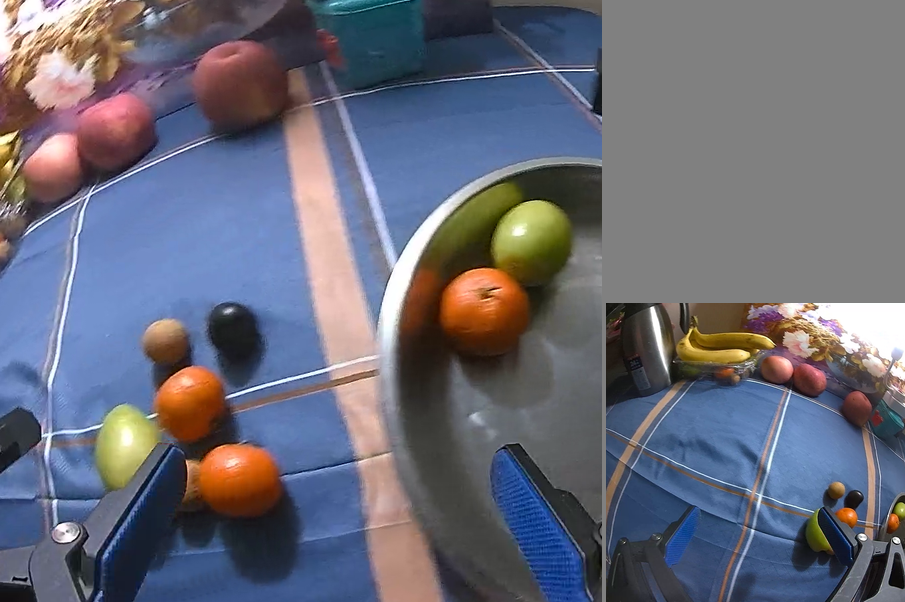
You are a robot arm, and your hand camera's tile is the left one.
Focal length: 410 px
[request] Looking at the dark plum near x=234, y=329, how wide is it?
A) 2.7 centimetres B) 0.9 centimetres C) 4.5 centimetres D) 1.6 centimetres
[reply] A
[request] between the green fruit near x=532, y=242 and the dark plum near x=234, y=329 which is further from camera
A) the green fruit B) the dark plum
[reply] B
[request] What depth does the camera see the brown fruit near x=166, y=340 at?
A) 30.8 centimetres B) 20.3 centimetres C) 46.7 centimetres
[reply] B
